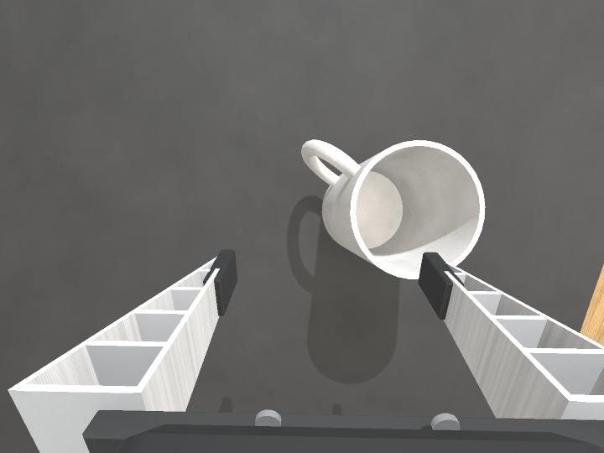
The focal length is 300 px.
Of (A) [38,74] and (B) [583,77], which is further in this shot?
(B) [583,77]

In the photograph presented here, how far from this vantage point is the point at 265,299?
0.275m

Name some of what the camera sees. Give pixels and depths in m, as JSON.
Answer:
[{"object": "mug", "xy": [400, 204], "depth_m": 0.275}]

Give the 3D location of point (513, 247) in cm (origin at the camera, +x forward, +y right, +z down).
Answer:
(29.0, 20.2, 2.0)

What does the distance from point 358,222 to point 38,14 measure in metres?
0.317

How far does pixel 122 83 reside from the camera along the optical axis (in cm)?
25.6

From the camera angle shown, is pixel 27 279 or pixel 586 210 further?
pixel 586 210

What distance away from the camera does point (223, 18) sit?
25.9 centimetres

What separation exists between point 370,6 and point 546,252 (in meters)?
0.282

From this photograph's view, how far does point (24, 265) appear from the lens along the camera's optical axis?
258 mm

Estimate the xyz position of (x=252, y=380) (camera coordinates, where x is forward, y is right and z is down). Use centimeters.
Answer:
(27.9, -4.5, 14.1)

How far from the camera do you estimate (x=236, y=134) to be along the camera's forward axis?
265 millimetres

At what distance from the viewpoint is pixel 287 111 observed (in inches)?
10.52

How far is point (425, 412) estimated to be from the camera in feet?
0.961

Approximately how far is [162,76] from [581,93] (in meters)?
0.383

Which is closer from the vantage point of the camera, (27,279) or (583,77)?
(27,279)

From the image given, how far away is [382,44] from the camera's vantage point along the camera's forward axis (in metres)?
0.270

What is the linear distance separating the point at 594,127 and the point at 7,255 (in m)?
0.542
